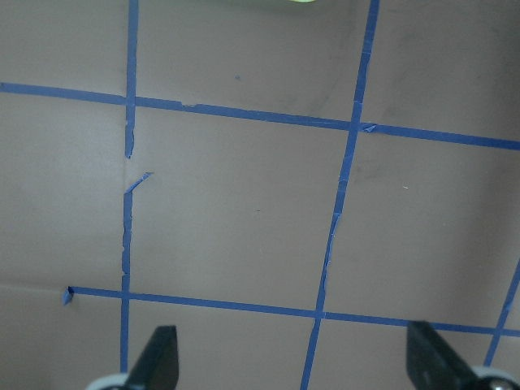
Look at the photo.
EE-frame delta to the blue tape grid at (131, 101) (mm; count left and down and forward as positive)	+153, -133, +255
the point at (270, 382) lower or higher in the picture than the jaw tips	lower
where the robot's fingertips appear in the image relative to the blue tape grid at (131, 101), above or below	below
